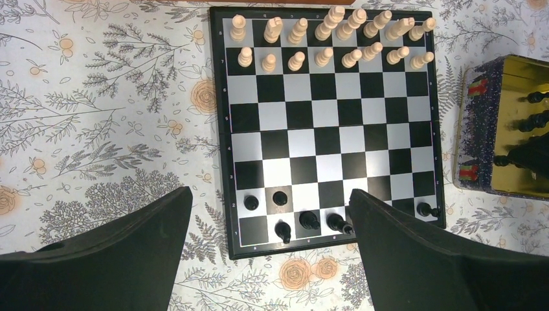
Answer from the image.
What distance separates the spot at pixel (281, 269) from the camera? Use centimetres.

33.7cm.

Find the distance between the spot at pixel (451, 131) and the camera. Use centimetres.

38.0cm.

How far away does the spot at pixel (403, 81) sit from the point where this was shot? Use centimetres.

34.8cm.

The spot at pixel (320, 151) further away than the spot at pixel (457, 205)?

No.

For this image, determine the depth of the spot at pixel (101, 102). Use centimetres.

30.0cm.

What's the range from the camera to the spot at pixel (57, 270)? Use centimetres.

5.7cm.

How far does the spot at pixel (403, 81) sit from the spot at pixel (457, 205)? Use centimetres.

18.9cm.

